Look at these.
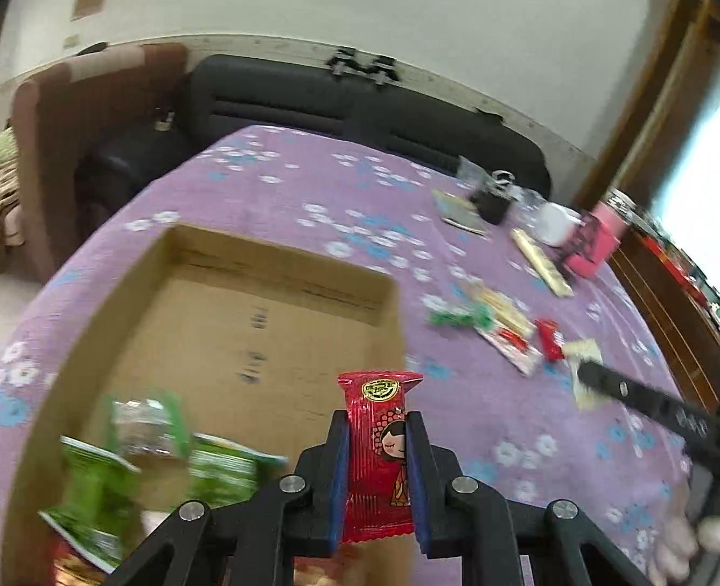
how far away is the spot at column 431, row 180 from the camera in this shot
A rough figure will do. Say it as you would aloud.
Sixty centimetres
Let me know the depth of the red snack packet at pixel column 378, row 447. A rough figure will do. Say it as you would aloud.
Ten centimetres
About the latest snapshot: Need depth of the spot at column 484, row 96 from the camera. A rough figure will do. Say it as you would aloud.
One hundred thirty-nine centimetres
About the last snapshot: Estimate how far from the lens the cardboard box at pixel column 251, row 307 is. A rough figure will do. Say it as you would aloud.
Twenty-five centimetres
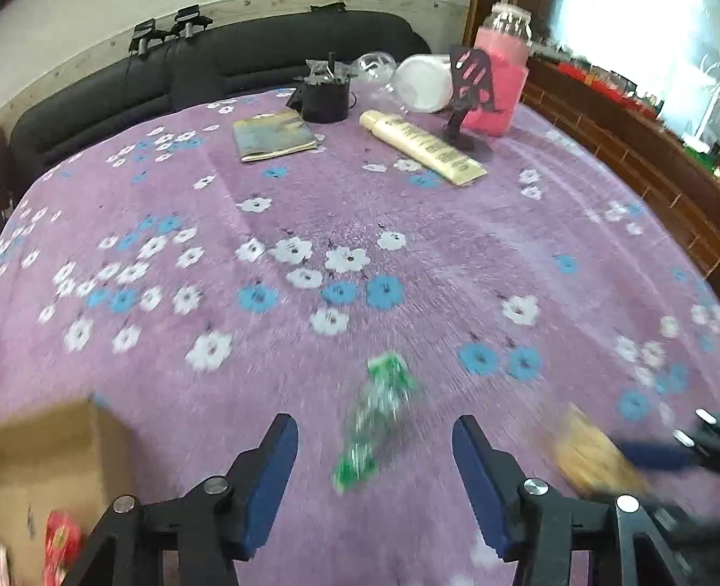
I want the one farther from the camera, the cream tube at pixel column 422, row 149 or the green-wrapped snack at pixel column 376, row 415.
The cream tube
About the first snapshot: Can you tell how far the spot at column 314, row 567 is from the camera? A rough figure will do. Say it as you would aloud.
Eleven centimetres
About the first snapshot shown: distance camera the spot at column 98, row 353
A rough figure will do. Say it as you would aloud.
Sixteen centimetres
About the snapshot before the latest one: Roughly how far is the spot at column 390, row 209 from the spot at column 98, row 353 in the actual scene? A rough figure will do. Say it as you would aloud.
Thirty-nine centimetres
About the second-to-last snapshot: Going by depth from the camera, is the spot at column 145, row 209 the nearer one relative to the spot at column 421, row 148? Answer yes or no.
Yes
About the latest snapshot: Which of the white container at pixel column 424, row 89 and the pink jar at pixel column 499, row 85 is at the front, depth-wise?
The pink jar
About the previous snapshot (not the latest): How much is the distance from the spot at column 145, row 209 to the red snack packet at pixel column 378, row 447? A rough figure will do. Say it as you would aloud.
Thirty-five centimetres
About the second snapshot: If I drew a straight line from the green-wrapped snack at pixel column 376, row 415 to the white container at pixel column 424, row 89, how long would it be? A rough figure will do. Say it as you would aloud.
Thirty-nine centimetres
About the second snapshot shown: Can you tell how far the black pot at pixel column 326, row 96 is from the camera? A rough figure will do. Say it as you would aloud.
Thirty-four centimetres
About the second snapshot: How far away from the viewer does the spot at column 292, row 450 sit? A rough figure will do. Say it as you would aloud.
Ten centimetres
